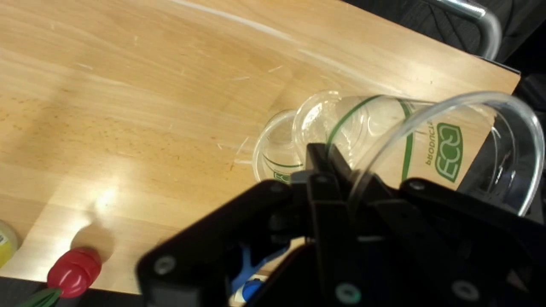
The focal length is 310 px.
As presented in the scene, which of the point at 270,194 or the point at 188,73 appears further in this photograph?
the point at 188,73

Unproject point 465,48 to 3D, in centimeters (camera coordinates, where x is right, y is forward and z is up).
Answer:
(82.2, 134.8, 45.9)

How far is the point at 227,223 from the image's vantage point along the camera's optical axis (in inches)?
3.86

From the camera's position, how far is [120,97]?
35.4 cm

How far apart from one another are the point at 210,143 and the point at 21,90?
0.693 feet

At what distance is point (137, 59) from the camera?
0.35m

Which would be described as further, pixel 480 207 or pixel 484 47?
pixel 484 47

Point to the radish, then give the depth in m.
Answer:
(74, 272), 0.364 m

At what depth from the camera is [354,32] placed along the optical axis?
1.200 feet

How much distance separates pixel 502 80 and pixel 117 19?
1.524 feet

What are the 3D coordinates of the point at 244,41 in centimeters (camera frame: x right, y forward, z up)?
(-3.3, 35.7, 13.0)

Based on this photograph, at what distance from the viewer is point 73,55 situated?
34.3 cm

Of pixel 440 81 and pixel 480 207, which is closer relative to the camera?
pixel 480 207

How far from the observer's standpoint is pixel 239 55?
0.36m

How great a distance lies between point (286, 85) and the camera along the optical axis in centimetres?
36.9

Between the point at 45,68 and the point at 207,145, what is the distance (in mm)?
192

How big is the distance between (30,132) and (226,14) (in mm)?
257

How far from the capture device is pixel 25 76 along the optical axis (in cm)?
34.2
